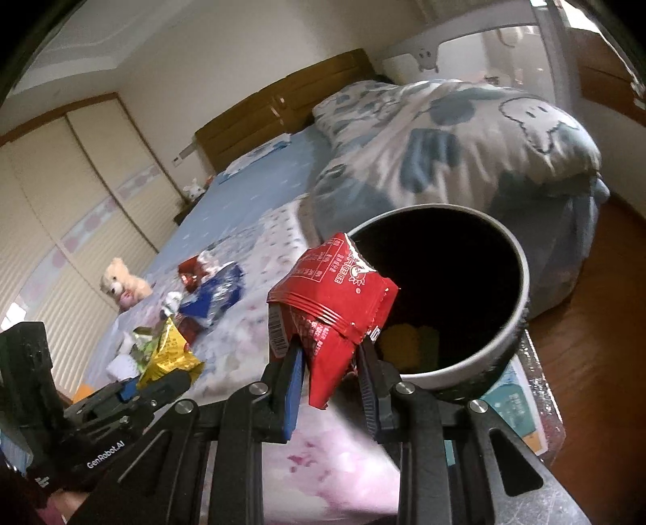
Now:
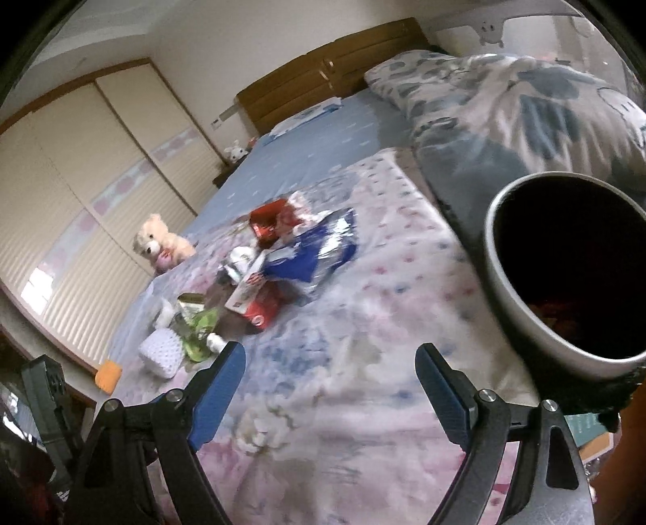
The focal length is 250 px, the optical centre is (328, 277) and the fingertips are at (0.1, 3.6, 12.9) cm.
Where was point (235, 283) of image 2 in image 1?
[168, 319]
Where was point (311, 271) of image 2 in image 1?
[206, 310]
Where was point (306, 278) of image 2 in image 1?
[204, 315]
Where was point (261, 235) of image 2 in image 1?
[187, 282]
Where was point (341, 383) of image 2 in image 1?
[218, 383]
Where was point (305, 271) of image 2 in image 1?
[203, 311]
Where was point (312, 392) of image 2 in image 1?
[202, 389]
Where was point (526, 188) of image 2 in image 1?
[375, 229]
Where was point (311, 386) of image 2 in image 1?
[203, 385]
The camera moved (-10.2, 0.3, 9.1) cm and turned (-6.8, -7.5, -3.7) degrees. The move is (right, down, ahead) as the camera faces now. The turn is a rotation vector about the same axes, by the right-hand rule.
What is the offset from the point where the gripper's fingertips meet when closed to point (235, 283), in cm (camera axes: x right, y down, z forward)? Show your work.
Same point in image 1: (168, 319)
Lens distortion: too large to triangulate
Depth ≈ 28.2 cm
Right of the camera ≈ -11.0 cm
Down from the camera ≈ 0.7 cm
Offset = (right, down, depth) - fingertips = (-11.0, 0.7, 28.2) - (0.1, 3.6, 12.9) = (-11.1, -2.9, 15.3) cm
Would closing now pinch that exact spot? no
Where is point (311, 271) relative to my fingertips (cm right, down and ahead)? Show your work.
Same point in image 1: (206, 310)
Lens distortion: too large to triangulate
Depth ≈ 21.3 cm
Right of the camera = (x - centre x) * depth / focal length = (311 - 328) * 21.3 / 250 = -1.4 cm
Down from the camera = (y - centre y) * depth / focal length = (271 - 277) * 21.3 / 250 = -0.5 cm
Offset = (right, down, depth) - fingertips = (-1.4, -0.5, 21.3) - (0.1, 3.6, 12.9) = (-1.5, -4.1, 8.4) cm
Would closing now pinch that exact spot? no
